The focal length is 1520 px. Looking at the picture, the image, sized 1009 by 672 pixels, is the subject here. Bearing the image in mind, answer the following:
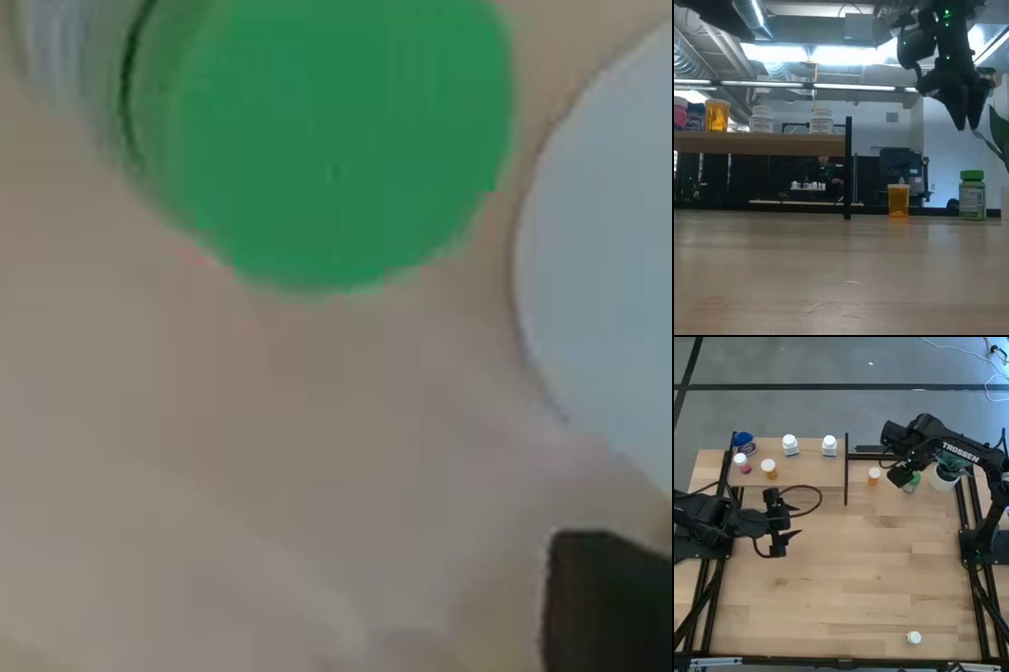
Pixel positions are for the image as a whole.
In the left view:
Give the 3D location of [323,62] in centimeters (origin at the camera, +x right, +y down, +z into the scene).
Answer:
(-0.2, -3.1, 17.4)

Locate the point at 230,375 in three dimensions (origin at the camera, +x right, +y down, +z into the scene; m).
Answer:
(-0.020, 0.007, 0.278)

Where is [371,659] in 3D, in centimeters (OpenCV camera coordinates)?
(0.6, 6.6, 31.0)

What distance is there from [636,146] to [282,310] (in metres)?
0.067

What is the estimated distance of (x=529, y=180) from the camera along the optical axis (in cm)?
28.8

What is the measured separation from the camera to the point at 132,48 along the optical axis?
183mm

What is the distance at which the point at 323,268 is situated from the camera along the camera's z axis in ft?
0.594

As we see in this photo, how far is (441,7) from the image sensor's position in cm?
17.7

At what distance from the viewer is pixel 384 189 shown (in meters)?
0.181

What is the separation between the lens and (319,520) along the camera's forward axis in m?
0.295

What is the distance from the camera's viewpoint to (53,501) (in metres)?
0.274

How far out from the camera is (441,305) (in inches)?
11.34

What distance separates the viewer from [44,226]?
0.256 m
